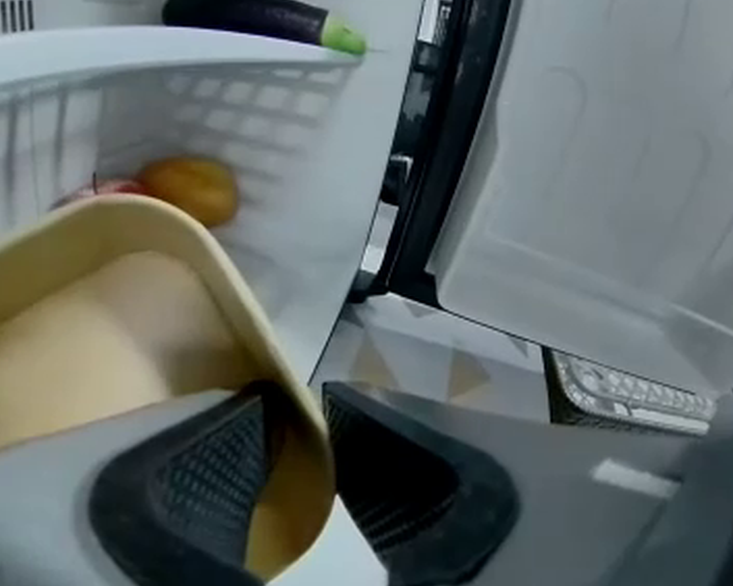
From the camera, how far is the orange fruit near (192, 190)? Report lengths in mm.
218 millimeters
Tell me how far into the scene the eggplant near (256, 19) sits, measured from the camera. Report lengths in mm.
148 millimeters
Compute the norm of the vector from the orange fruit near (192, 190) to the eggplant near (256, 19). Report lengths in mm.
141 millimeters
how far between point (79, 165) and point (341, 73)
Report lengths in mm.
213 millimeters
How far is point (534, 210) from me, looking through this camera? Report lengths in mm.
234 millimeters
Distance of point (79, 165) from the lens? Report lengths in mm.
158 millimeters
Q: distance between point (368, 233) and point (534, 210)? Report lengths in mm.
138 millimeters
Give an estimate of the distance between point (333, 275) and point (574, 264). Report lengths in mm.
205 millimeters
